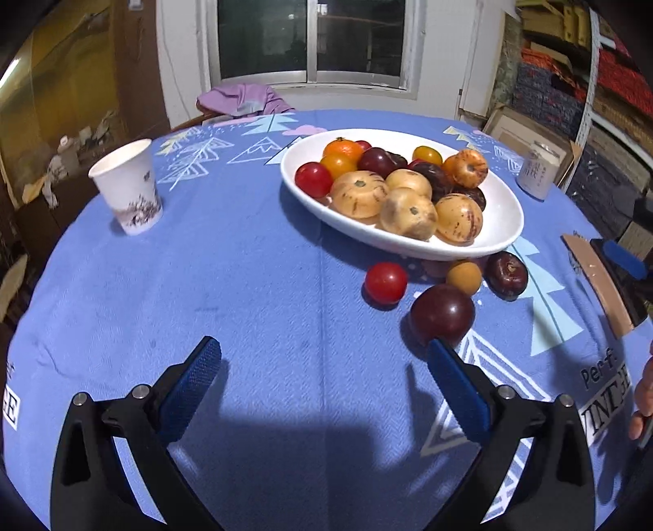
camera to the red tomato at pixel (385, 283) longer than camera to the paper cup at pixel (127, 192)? No
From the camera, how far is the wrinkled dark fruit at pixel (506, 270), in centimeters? About 15.9 centimeters from the camera.
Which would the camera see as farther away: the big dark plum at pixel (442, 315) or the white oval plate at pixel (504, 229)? The white oval plate is further away.
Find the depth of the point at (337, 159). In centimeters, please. The depth is 21.4 centimeters.
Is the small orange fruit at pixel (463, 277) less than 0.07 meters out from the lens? No
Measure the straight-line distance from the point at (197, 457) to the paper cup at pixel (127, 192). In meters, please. 0.224 meters or so.
